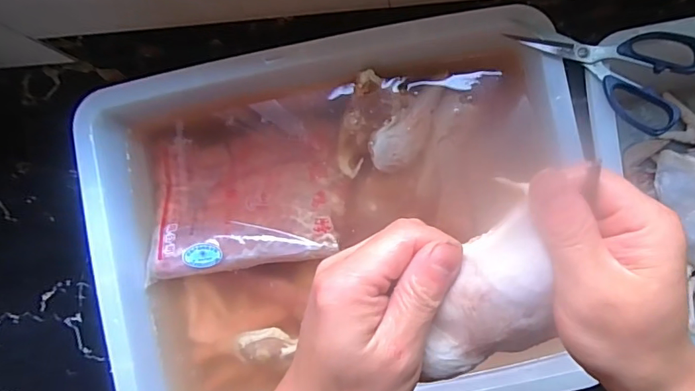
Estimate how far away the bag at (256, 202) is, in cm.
54.0
